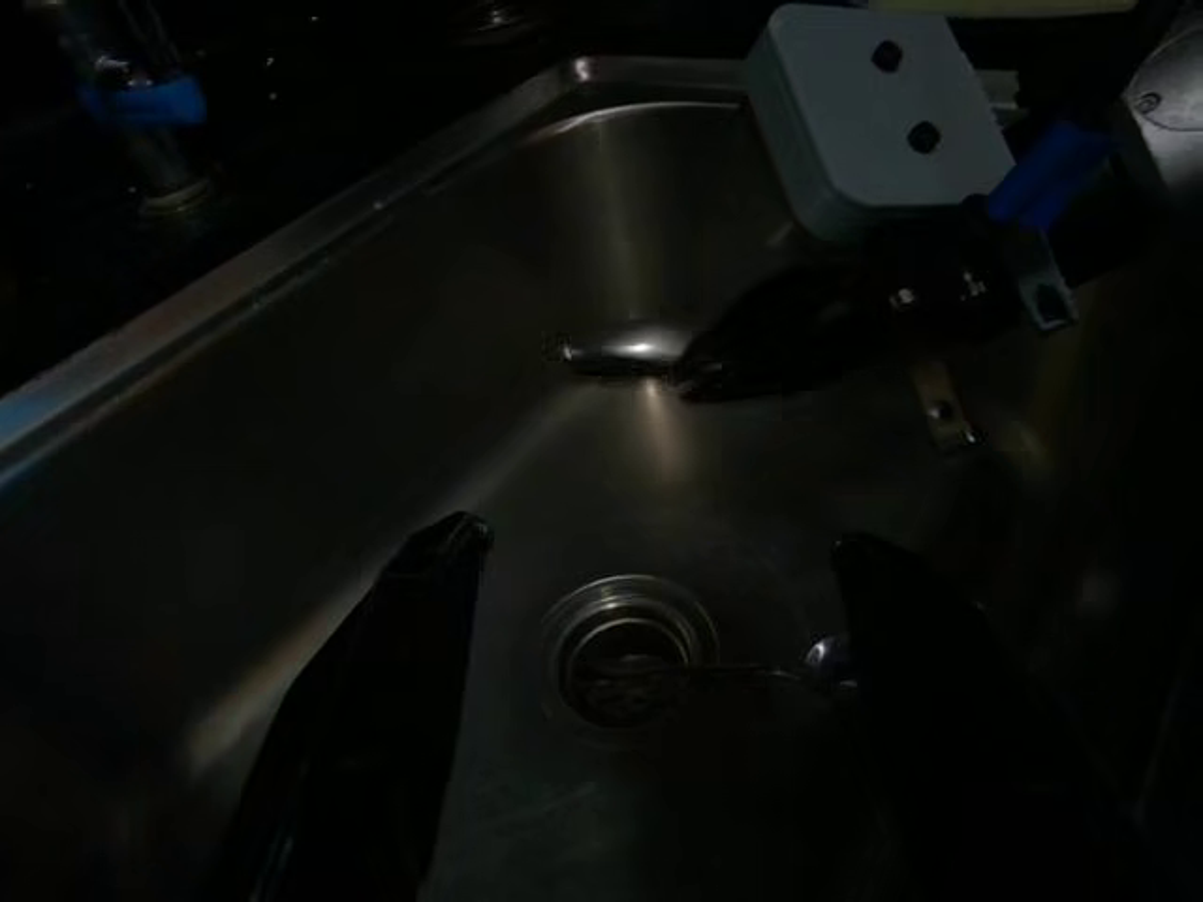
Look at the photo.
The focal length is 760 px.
The breadth of the drain is about 9.8 cm.
The basin seen at (215, 474) and the drain seen at (621, 628) are 23.4 cm apart.
